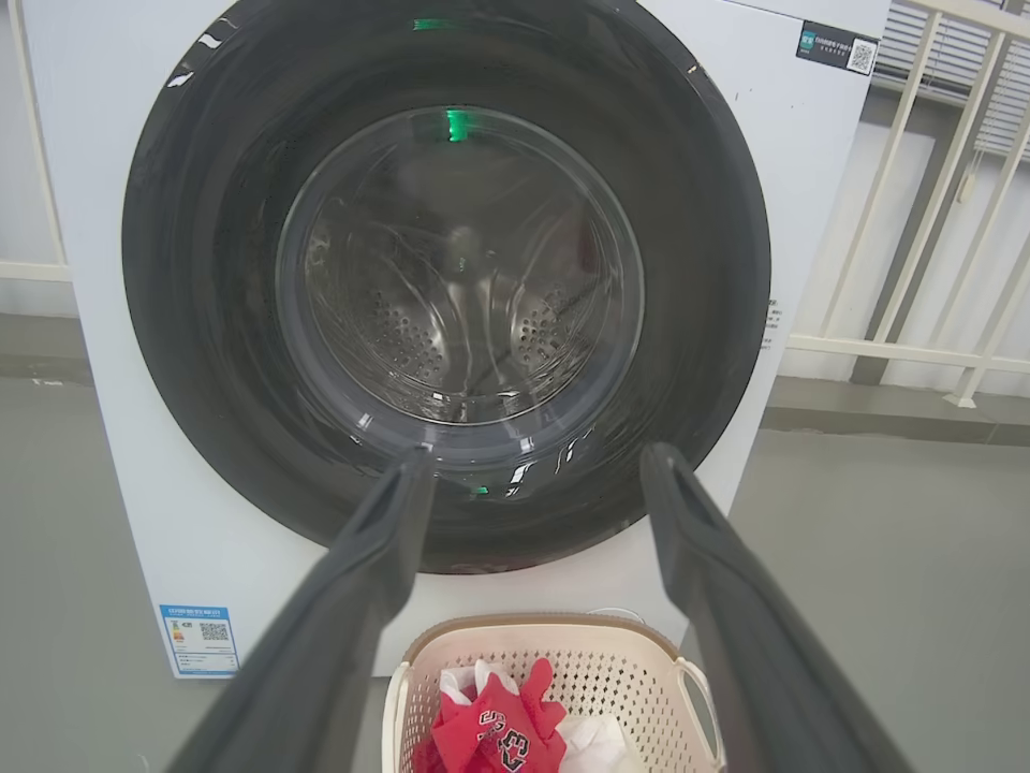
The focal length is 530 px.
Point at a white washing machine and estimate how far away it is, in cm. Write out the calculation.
Location: (423, 239)
Edge pixels: (86, 338), (784, 338)
Size in pixels = 784 - 86 = 698 px
Real size ≈ 57.7 cm
Depth = focal length · real size / size in pixels = 530 · 57.7 / 698 = 43.8 cm
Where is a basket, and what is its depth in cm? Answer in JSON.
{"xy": [623, 674], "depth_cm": 55.1}
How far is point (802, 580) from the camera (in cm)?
84.7
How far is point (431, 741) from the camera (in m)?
0.442
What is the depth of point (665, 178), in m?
0.376
